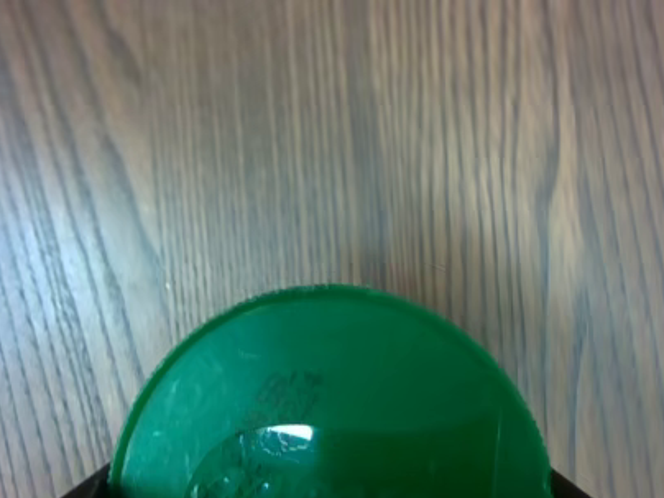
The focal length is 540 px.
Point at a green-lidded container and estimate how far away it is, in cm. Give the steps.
Pixel: (331, 457)
Opposite edges: (120, 439), (539, 437)
Span in pixels = sqrt((539 - 120)**2 + (439 - 437)**2) = 419 px
Real span ~ 6.0 cm
Depth = focal length * real span / span in pixels = 540 * 6.0 / 419 = 7.7 cm
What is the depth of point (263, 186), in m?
0.211
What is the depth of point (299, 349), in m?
0.077
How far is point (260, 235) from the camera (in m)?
0.212
